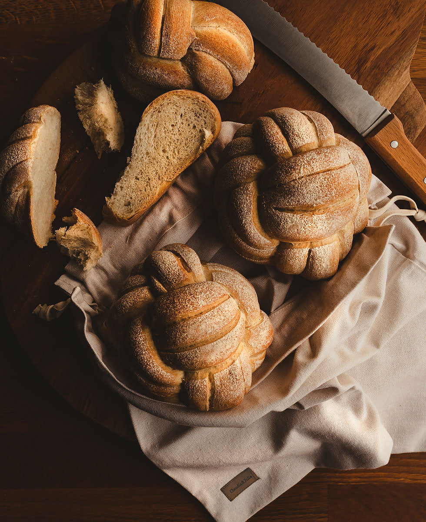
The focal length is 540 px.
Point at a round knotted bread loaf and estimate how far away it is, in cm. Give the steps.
Position in the image: (292, 192)
Opposite edges: (272, 110), (314, 278)
Size in the image = √((314 - 272)² + (278 - 110)²) = 173 px
True size ≈ 13.4 cm
Depth = focal length × true size / size in the image = 540 × 13.4 / 173 = 41.8 cm
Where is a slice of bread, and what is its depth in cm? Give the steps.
Position in the image: (162, 151)
Opposite edges: (111, 222), (202, 95)
Size in the image = √((202 - 111)² + (222 - 95)²) = 156 px
True size ≈ 13.6 cm
Depth = focal length × true size / size in the image = 540 × 13.6 / 156 = 47.1 cm
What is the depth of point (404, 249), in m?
0.477
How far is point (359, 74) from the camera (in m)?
0.480
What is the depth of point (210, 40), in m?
0.434
